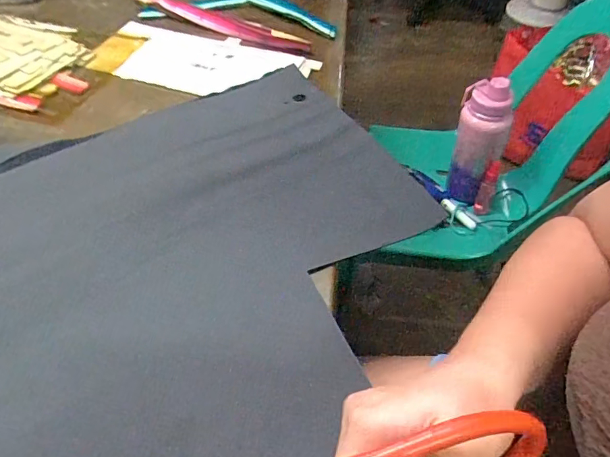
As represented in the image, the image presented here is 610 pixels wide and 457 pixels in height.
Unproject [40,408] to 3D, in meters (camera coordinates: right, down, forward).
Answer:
(-0.200, 0.136, 0.337)

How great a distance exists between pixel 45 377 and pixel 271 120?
0.366m

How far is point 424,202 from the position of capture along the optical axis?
473 millimetres

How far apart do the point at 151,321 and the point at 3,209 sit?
0.221 metres

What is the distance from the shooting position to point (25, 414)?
334 mm

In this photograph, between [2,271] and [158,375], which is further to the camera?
[2,271]

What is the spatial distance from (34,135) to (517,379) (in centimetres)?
62.2

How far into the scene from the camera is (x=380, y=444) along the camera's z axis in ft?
0.646

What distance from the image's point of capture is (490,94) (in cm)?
74.4

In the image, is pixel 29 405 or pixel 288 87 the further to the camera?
pixel 288 87

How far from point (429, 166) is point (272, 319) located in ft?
2.542

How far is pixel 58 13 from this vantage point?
85.2 cm

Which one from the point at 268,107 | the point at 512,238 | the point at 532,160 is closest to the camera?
the point at 268,107

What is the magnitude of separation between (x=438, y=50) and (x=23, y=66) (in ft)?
5.642

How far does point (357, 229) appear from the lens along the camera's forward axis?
1.513 feet

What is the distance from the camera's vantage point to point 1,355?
0.369 metres

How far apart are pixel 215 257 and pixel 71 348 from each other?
0.466 ft

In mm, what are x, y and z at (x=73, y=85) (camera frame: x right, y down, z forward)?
(-328, -203, 633)

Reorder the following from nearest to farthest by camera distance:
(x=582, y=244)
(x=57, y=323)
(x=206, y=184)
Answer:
(x=582, y=244)
(x=57, y=323)
(x=206, y=184)

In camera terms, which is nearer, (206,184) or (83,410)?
(83,410)

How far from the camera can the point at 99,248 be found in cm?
42.9

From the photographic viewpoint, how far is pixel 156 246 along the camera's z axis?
431mm

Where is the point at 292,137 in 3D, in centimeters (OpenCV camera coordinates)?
(-1.5, -11.2, 54.9)
